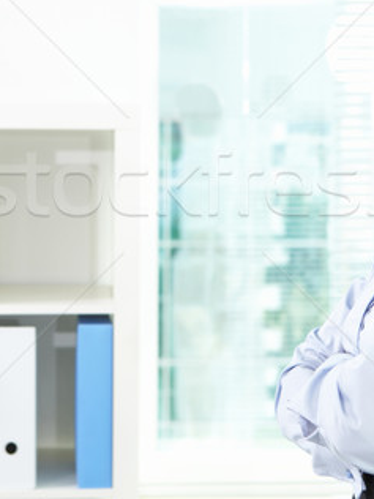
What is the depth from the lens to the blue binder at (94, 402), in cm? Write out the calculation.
Opposite edges: (94, 316), (93, 488)
Actual size across the view ≈ 34.7 cm
Size in pixels = sqrt((94 - 93)^2 + (488 - 316)^2) = 172 px
Focal length ≈ 870 px
Depth = focal length * actual size / size in pixels = 870 * 34.7 / 172 = 175.5 cm
